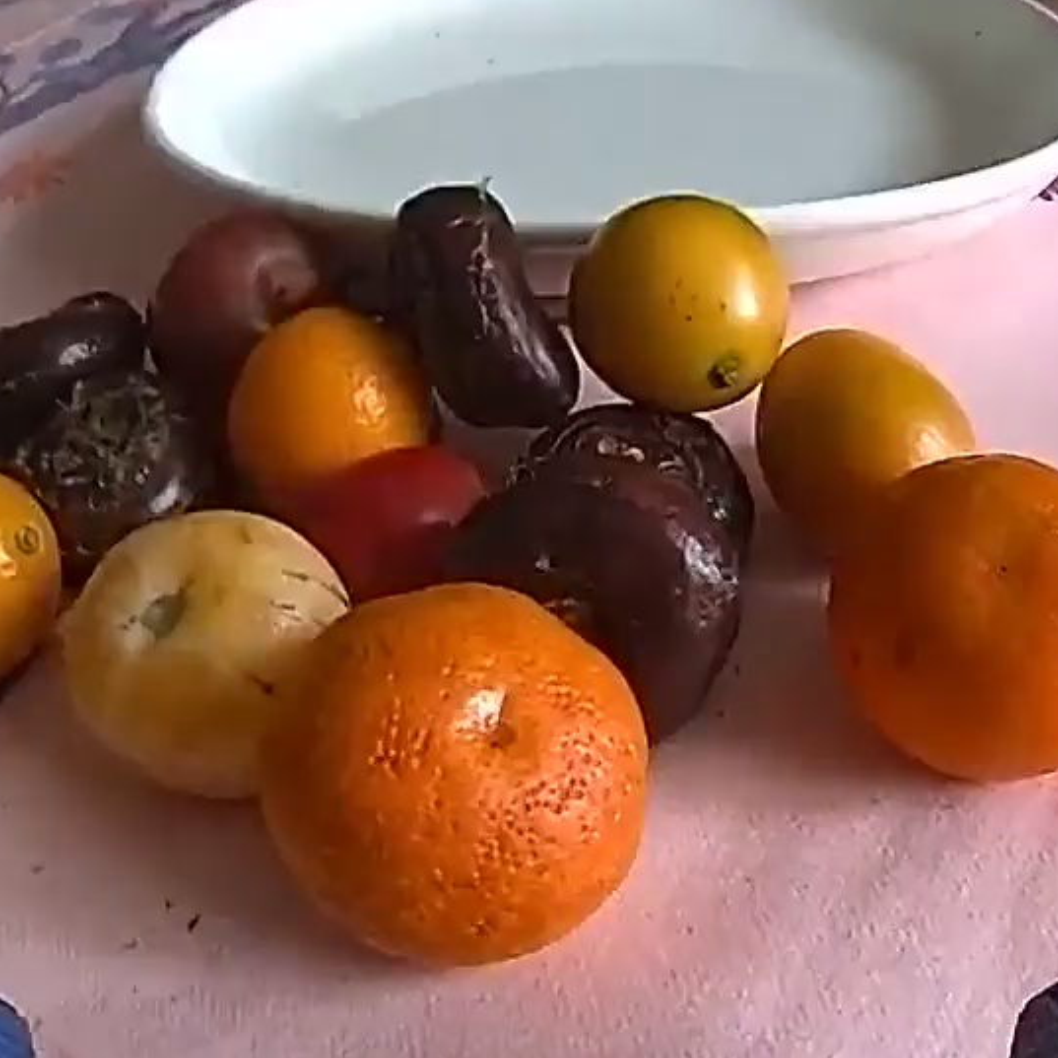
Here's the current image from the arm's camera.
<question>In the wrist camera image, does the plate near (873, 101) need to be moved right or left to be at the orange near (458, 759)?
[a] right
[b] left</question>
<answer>b</answer>
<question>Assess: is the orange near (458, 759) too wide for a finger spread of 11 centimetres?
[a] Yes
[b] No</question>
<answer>b</answer>
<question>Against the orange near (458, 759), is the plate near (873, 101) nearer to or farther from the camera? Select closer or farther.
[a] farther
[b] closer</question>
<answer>a</answer>
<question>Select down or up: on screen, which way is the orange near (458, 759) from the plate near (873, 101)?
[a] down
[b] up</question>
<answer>a</answer>
